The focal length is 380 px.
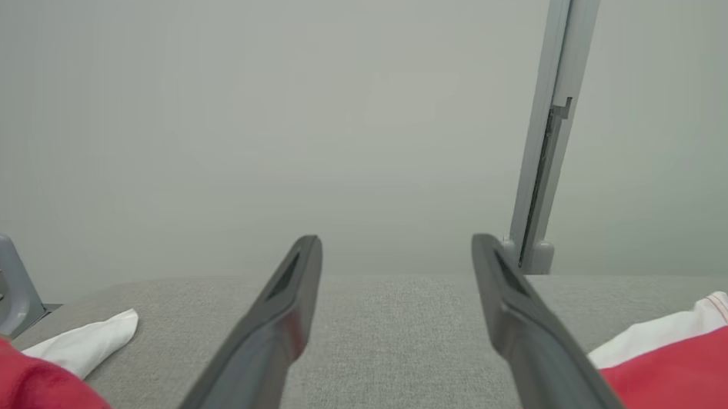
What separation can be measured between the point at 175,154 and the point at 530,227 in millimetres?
648

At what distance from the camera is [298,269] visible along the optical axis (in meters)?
0.089

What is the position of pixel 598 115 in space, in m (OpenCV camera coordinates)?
(0.383, -0.147, 0.582)

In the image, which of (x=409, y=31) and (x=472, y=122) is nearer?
(x=409, y=31)

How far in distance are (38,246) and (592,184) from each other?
1047 millimetres

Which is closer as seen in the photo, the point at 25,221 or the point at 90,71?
the point at 90,71

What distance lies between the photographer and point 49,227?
750 mm

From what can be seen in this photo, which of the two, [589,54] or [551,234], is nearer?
[589,54]

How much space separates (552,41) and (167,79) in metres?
0.593

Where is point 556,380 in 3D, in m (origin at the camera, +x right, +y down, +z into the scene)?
(0.032, 0.029, 0.058)

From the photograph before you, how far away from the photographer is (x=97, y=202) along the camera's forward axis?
2.363ft

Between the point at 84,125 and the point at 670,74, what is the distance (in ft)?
3.111

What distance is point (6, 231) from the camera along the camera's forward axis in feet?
2.488

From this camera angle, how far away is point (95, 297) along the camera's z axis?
1.311 ft

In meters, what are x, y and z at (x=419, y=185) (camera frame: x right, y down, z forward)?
(0.097, -0.033, 0.661)

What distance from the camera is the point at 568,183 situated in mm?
636

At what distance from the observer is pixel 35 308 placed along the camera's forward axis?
81.9 centimetres

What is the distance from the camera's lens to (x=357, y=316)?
326 mm

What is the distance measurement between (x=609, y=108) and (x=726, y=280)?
12.76 inches

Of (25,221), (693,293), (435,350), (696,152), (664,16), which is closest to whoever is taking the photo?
(435,350)

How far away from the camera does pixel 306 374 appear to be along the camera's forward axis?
265 mm

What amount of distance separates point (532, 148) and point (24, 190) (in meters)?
0.900

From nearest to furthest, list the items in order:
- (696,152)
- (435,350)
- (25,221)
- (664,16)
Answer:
(435,350) → (664,16) → (696,152) → (25,221)
